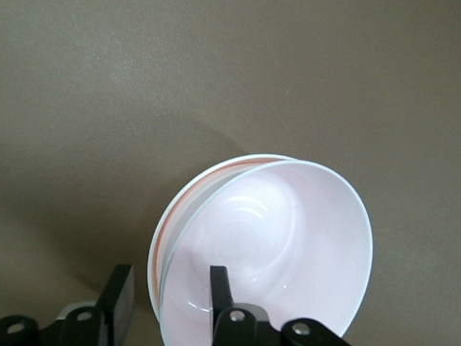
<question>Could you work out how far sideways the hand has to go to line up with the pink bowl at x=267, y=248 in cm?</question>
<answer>Probably 6 centimeters right.</answer>
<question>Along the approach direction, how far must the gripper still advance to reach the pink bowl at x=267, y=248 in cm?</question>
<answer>Roughly 6 centimeters ahead of the tips.</answer>
